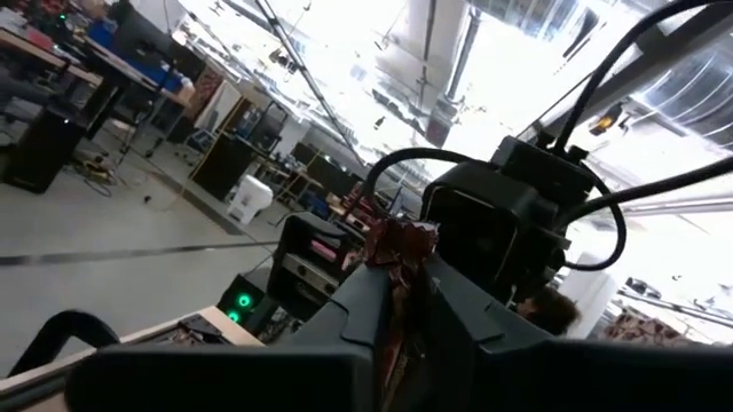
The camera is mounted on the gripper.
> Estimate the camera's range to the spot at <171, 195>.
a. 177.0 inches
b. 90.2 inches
a. 177.0 inches
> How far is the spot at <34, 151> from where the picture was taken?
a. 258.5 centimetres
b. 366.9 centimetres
a. 258.5 centimetres
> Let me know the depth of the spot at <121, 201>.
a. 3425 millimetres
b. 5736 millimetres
a. 3425 millimetres
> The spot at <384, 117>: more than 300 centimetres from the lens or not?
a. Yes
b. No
a. Yes
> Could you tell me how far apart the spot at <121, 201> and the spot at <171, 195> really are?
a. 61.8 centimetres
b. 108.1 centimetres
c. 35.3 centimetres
b. 108.1 centimetres
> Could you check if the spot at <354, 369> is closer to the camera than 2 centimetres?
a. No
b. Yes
a. No
